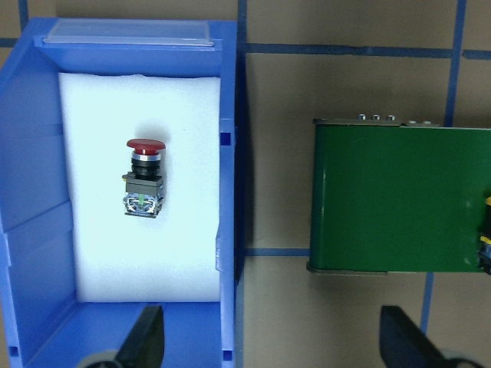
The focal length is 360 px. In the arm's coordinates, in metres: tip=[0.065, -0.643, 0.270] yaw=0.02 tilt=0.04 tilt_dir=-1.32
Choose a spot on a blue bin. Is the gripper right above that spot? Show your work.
Blue bin: pixel (54, 330)
Spot straight below the gripper: (257, 200)
Error right in the image ≈ -0.212 m
Error up in the image ≈ -0.115 m
Image right, in the arm's axes = (cos(yaw), sin(yaw)) = (cos(0.02), sin(0.02)) = (1.000, 0.020)
Image up, in the arm's axes = (-sin(yaw), cos(yaw)) = (-0.020, 1.000)
Move = error right × image right + error up × image up = -0.212 × (1.000, 0.020) + (-0.115) × (-0.020, 1.000) = (-0.210, -0.119) m
Target = tip + move = (0.065, -0.643) + (-0.210, -0.119) = (-0.145, -0.762) m
Length of the move = √((-0.210)² + (-0.119)²) = 0.241 m
Lined up (within 0.02 m)? 0.241 ≥ 0.02, so no
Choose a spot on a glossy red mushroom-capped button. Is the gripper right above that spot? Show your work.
Glossy red mushroom-capped button: pixel (149, 147)
Spot straight below the gripper: (257, 200)
Error right in the image ≈ -0.108 m
Error up in the image ≈ 0.068 m
Image right, in the arm's axes = (cos(yaw), sin(yaw)) = (cos(0.02), sin(0.02)) = (1.000, 0.020)
Image up, in the arm's axes = (-sin(yaw), cos(yaw)) = (-0.020, 1.000)
Move = error right × image right + error up × image up = -0.108 × (1.000, 0.020) + 0.068 × (-0.020, 1.000) = (-0.109, 0.066) m
Target = tip + move = (0.065, -0.643) + (-0.109, 0.066) = (-0.044, -0.577) m
Length of the move = √((-0.109)² + 0.066²) = 0.127 m
Lined up (within 0.02 m)? 0.127 ≥ 0.02, so no
